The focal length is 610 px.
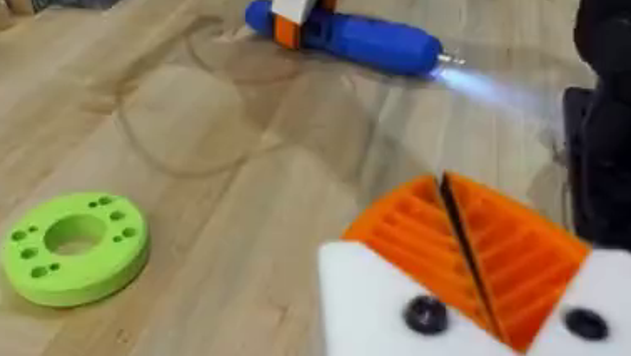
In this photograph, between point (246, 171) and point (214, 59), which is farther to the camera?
point (214, 59)

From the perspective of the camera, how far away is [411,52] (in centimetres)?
56.9

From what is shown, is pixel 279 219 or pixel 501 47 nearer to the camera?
pixel 279 219

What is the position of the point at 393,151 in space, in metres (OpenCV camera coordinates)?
(0.062, -0.022, 0.492)

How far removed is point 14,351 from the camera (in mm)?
333

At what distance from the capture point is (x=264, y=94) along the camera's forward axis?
557 mm

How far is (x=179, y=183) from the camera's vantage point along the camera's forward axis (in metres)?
0.45

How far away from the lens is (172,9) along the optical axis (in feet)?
2.30

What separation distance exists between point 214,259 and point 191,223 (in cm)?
4.0

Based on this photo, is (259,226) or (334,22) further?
(334,22)

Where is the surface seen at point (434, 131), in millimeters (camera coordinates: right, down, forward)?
(101, -40, 518)

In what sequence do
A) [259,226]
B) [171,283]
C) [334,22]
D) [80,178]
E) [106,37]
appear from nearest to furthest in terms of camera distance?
[171,283] → [259,226] → [80,178] → [334,22] → [106,37]

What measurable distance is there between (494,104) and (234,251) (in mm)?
290

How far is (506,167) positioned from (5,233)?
14.55 inches

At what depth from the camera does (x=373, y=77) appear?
1.928 ft

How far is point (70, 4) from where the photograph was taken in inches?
27.43

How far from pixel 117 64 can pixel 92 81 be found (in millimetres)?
36

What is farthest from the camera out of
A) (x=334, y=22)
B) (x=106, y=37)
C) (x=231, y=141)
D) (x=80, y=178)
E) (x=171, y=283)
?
(x=106, y=37)

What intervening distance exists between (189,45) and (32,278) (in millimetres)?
343

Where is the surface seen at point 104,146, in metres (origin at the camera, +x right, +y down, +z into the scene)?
(-0.171, -0.026, 0.486)

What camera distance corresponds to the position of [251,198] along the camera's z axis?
442mm

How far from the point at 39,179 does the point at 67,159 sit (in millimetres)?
29

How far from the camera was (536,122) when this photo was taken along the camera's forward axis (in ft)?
1.74
